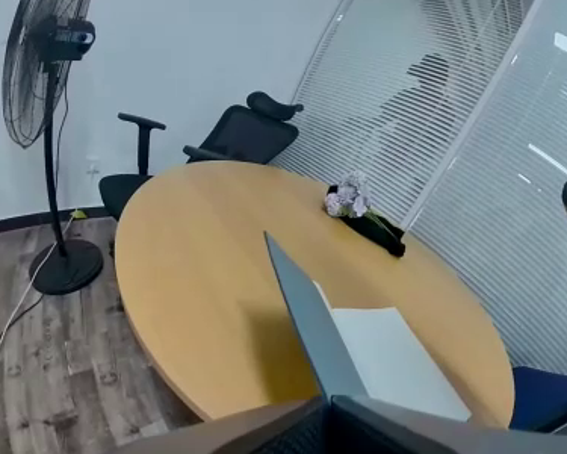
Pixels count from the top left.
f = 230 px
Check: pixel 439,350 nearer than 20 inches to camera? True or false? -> true
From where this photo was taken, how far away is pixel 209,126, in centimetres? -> 153.8 centimetres
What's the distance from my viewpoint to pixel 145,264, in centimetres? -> 25.6 centimetres
